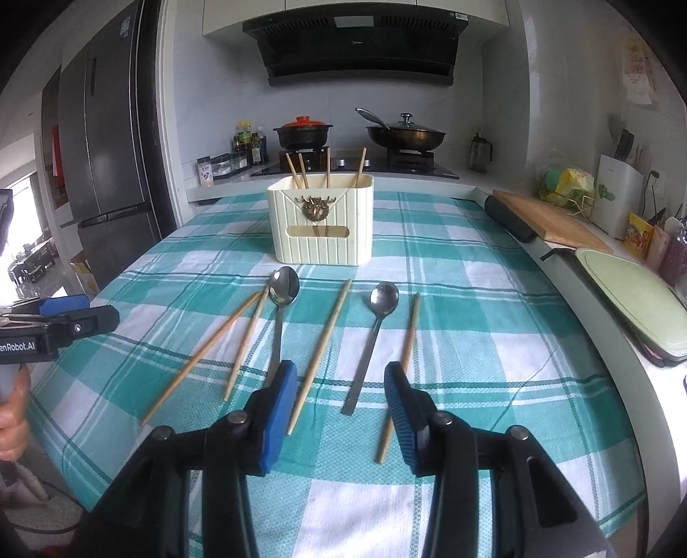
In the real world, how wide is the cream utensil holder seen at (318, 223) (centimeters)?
15.7cm
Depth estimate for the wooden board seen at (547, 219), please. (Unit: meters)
0.415m
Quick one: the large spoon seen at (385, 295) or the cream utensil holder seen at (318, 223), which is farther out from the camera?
the cream utensil holder
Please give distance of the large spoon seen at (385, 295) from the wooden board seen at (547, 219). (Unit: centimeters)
43.1cm
